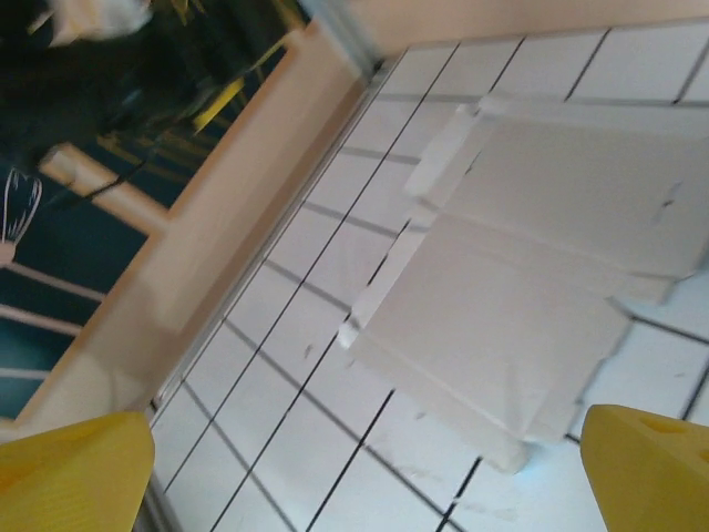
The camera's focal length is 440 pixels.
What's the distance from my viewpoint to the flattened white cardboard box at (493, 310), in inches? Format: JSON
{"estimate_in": 15.3}
